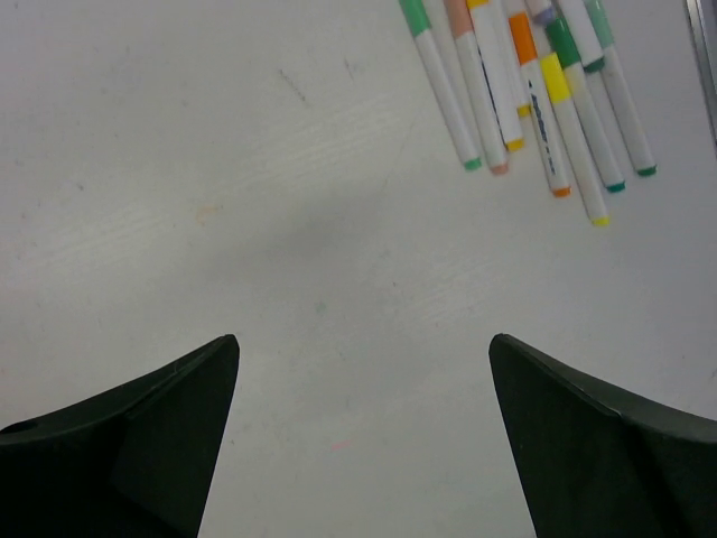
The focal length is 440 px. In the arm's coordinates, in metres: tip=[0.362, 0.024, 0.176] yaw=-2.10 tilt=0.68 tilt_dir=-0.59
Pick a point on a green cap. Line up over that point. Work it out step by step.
Green cap: at (419, 22)
Where the gripper would land: (354, 256)
Error right in the picture ≈ 0.042 m
Error up in the picture ≈ 0.152 m
Picture right, in the arm's axes = (cos(yaw), sin(yaw)) = (cos(-2.10), sin(-2.10)) = (-0.505, -0.863)
Picture up, in the arm's axes = (-sin(yaw), cos(yaw)) = (0.863, -0.505)
Move = error right × picture right + error up × picture up = 0.042 × (-0.505, -0.863) + 0.152 × (0.863, -0.505) = (0.110, -0.113) m
New position = tip + move = (0.362, 0.024) + (0.110, -0.113) = (0.472, -0.089) m
Length of the move = √(0.110² + (-0.113)²) = 0.158 m
Lined up before moving (within 0.02 m)? 0.158 ≥ 0.02, so no
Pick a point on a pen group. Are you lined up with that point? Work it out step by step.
Pen group: at (533, 64)
Where the gripper would land: (354, 256)
Error right in the picture ≈ 0.115 m
Error up in the picture ≈ 0.126 m
Picture right, in the arm's axes = (cos(yaw), sin(yaw)) = (cos(-2.10), sin(-2.10)) = (-0.505, -0.863)
Picture up, in the arm's axes = (-sin(yaw), cos(yaw)) = (0.863, -0.505)
Move = error right × picture right + error up × picture up = 0.115 × (-0.505, -0.863) + 0.126 × (0.863, -0.505) = (0.051, -0.163) m
New position = tip + move = (0.362, 0.024) + (0.051, -0.163) = (0.413, -0.139) m
Length of the move = √(0.051² + (-0.163)²) = 0.171 m
Lined up (within 0.02 m)? 0.171 ≥ 0.02, so no
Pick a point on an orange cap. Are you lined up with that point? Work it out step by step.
Orange cap: at (523, 42)
Where the gripper would land: (354, 256)
Error right in the picture ≈ 0.108 m
Error up in the picture ≈ 0.141 m
Picture right, in the arm's axes = (cos(yaw), sin(yaw)) = (cos(-2.10), sin(-2.10)) = (-0.505, -0.863)
Picture up, in the arm's axes = (-sin(yaw), cos(yaw)) = (0.863, -0.505)
Move = error right × picture right + error up × picture up = 0.108 × (-0.505, -0.863) + 0.141 × (0.863, -0.505) = (0.067, -0.164) m
New position = tip + move = (0.362, 0.024) + (0.067, -0.164) = (0.429, -0.140) m
Length of the move = √(0.067² + (-0.164)²) = 0.177 m
Lined up (within 0.02 m)? 0.177 ≥ 0.02, so no
